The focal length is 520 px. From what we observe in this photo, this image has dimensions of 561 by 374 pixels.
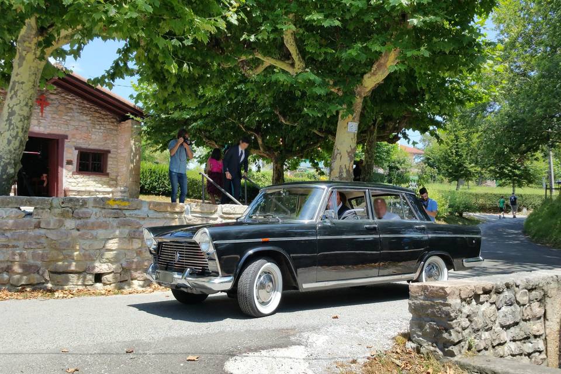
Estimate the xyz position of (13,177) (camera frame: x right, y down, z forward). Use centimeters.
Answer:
(-464, -17, 900)

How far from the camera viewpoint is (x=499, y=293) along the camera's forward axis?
533 cm

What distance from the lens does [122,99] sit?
18672mm

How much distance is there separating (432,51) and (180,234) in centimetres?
777

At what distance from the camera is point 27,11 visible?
771 cm

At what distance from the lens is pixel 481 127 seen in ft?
83.6

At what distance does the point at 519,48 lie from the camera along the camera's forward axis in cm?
2373

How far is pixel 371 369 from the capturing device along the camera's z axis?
4328 mm

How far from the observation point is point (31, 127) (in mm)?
17312

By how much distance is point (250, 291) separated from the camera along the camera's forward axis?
19.2 ft

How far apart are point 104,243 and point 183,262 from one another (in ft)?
9.06

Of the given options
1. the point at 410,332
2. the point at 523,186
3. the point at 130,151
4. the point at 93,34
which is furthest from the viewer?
the point at 523,186

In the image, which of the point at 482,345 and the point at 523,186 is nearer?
the point at 482,345

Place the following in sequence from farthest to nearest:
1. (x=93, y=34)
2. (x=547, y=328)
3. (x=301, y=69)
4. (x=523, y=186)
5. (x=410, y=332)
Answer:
1. (x=523, y=186)
2. (x=301, y=69)
3. (x=93, y=34)
4. (x=547, y=328)
5. (x=410, y=332)

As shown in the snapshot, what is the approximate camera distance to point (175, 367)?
4238 mm

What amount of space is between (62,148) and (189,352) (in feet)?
50.0

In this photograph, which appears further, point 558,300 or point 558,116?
point 558,116

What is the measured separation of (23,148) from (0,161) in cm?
47

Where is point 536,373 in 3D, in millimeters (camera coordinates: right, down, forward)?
(2056, 1494, 4164)

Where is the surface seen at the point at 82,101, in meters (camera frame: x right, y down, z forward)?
(-7.06, -3.02, 18.45)

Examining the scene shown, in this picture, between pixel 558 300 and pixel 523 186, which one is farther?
pixel 523 186

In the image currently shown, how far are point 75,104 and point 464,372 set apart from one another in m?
17.1

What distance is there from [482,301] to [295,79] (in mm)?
7539
